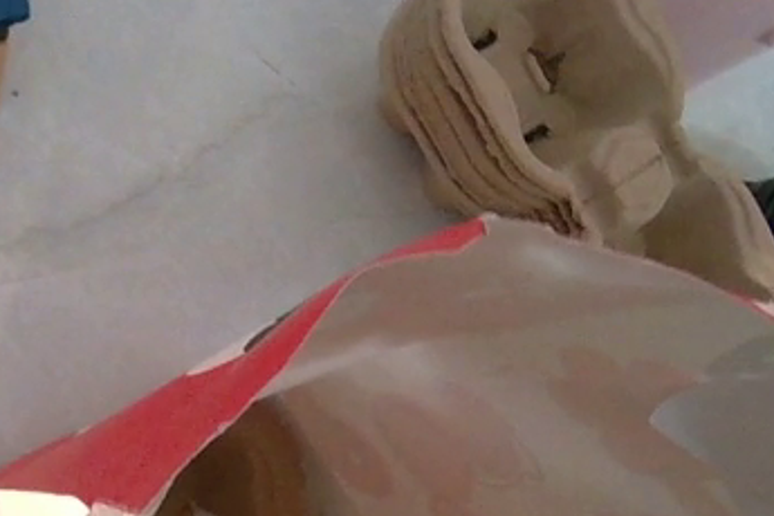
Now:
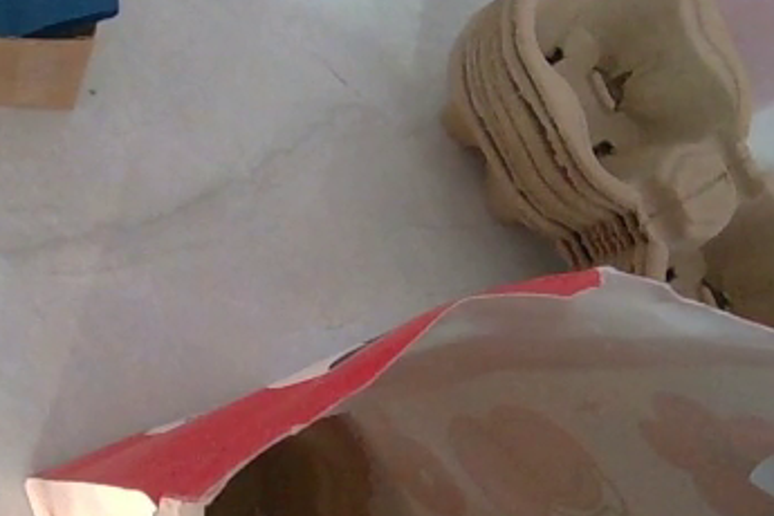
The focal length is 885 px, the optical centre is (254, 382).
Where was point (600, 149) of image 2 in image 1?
[535, 133]
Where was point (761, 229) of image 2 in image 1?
[697, 211]
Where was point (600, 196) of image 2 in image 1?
[532, 184]
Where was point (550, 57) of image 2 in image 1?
[480, 41]
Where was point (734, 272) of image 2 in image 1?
[673, 252]
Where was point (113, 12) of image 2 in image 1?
[24, 16]
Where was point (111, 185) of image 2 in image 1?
[38, 188]
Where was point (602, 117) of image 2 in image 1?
[537, 101]
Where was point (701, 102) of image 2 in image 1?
[634, 82]
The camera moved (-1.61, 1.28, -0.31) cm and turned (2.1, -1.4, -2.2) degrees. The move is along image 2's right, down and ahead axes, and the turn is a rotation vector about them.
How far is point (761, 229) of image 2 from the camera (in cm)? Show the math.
Match in image 1: (697, 211)
Lens distortion: small
Without the rotation = (697, 211) rotated by (-2.1, 1.4, 2.2) degrees = (727, 260)
Parallax in x = 727 − 761 = -34 px
Pixels from centre = 727 − 254 = 473 px
Depth = (focal length × move right − pixels from centre × move ahead) / parallax = (885 × (-1.61) − 473 × (-0.31)) / (-34) = (-1424.85 − (-146.63)) / (-34) = -1278.22 / (-34) = 37.6 cm
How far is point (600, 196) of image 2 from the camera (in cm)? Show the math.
Match in image 1: (532, 184)
Lens distortion: small
Without the rotation = (532, 184) rotated by (-2.1, 1.4, 2.2) degrees = (561, 228)
Parallax in x = 561 − 600 = -39 px
Pixels from centre = 561 − 254 = 307 px
Depth = (focal length × move right − pixels from centre × move ahead) / parallax = (885 × (-1.61) − 307 × (-0.31)) / (-39) = (-1424.85 − (-95.17)) / (-39) = -1329.68 / (-39) = 34.1 cm
